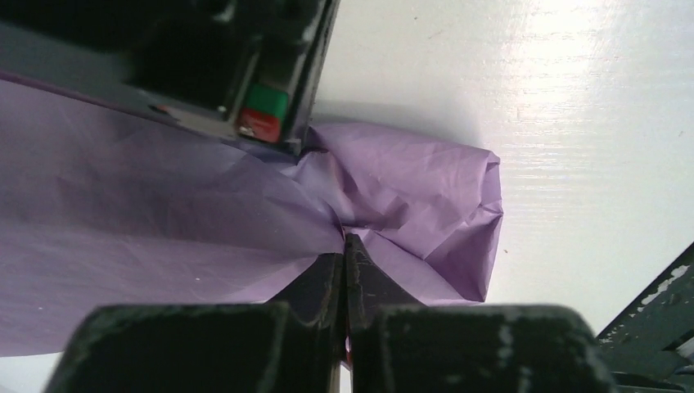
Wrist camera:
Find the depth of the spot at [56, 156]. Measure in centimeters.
15 cm.
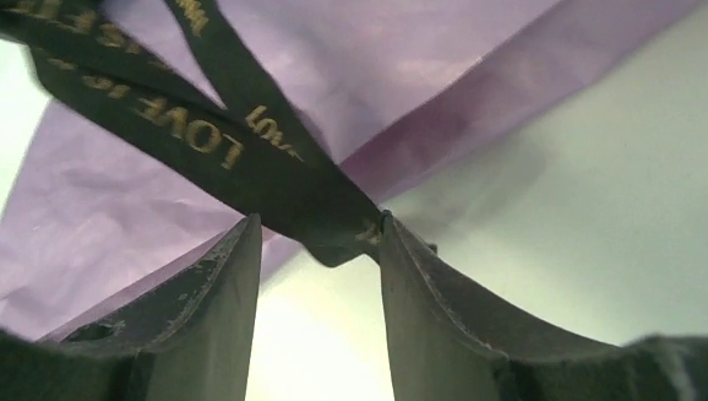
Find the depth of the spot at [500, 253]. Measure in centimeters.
23 cm.
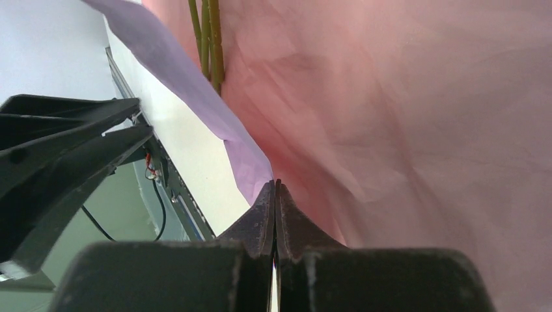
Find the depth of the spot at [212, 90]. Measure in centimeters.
17 cm.
